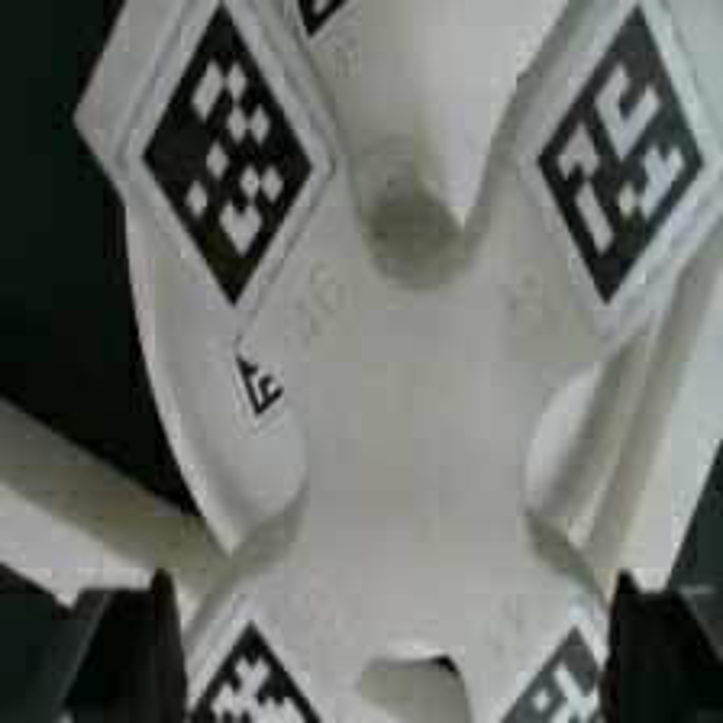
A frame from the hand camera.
Of the point at (447, 637) and the point at (33, 534), the one with the larger depth is the point at (33, 534).
The point at (324, 75) appears at a camera distance of 0.189 meters.
The range from the camera to the point at (469, 605) is 0.103 meters.
Between the point at (185, 33) and the point at (705, 417), the one closer to the camera is the point at (185, 33).
